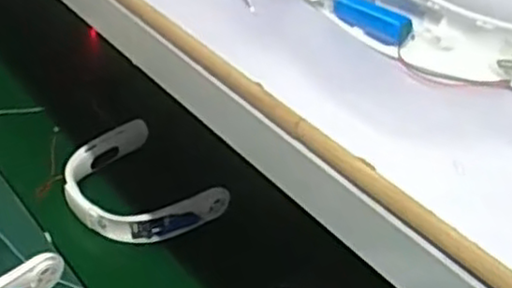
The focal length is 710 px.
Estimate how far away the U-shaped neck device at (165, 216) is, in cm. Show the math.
Edge pixels: (82, 145), (188, 231)
True size ≈ 22.3 cm
Apparent size = √((188 - 82)² + (231 - 145)²) = 136 px
Depth = focal length · true size / apparent size = 710 · 22.3 / 136 = 116.4 cm
